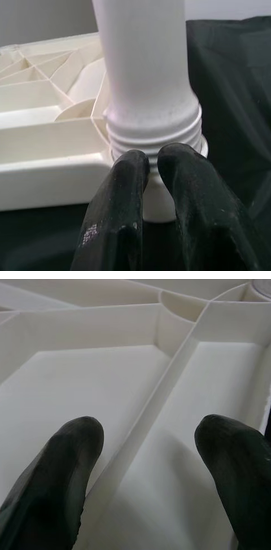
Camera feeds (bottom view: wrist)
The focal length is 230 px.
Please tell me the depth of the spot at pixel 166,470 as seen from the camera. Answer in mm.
Around 121 mm.
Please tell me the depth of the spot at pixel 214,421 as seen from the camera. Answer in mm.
Around 91 mm.
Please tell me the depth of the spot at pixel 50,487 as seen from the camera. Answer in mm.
Around 58 mm.
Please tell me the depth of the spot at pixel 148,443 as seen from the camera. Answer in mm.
Around 134 mm.
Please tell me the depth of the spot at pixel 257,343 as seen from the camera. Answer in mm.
Around 182 mm.
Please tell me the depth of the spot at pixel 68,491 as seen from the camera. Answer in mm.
Around 63 mm.
